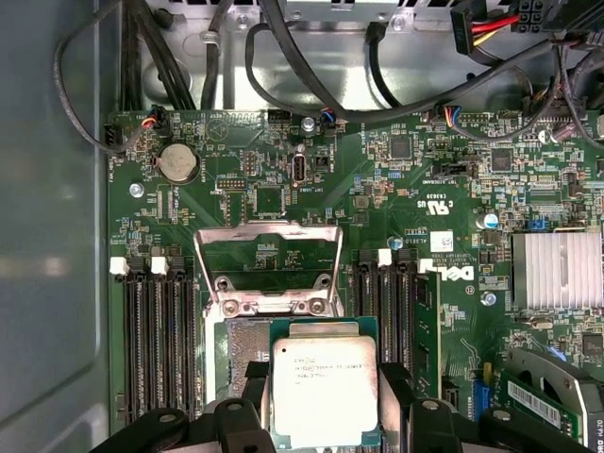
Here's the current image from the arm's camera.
**Question:** In this picture, how far from the camera is the cpu cover @ (293, 231)? Give it in millimetres.
**Answer:** 204

**Question:** Camera distance of pixel (474, 48)? Give it in millimetres.
**Answer:** 182

**Question:** Say whether pixel (160, 126) is located less than 78 mm from the camera that shot this. (Y/N)
**Answer:** N

**Question:** How much distance separates the camera from pixel (451, 158)? Give it in millimetres.
**Answer:** 210

**Question:** Please verify whether the lens is less than 100 mm from pixel (524, 102). (Y/N)
**Answer:** N

**Question:** Where along the depth axis is pixel (142, 297), counting from the camera? Give it in millimetres.
**Answer:** 199

**Question:** What's the depth to pixel (221, 171)? Give it in millimetres.
**Answer:** 205

